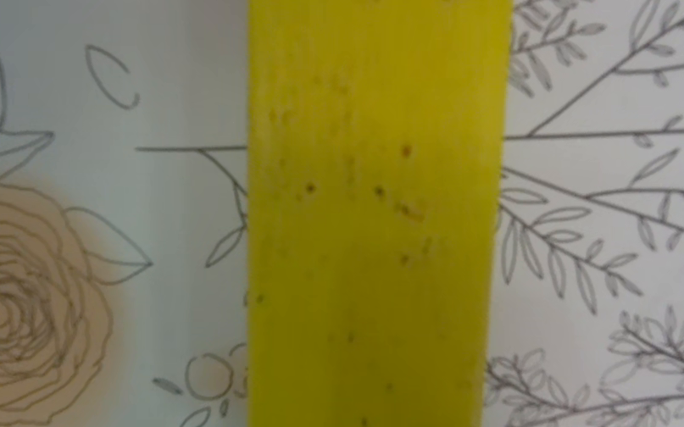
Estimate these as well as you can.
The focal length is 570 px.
Which of point column 341, row 129 and point column 637, row 420 is at the front, depth-wise?
Point column 341, row 129
camera to point column 130, row 296 distance pls
Round it.
10 cm
Is the gap between the camera and point column 380, row 158 smaller than 9 cm?
Yep
depth of point column 618, row 267
Round it.
10 cm
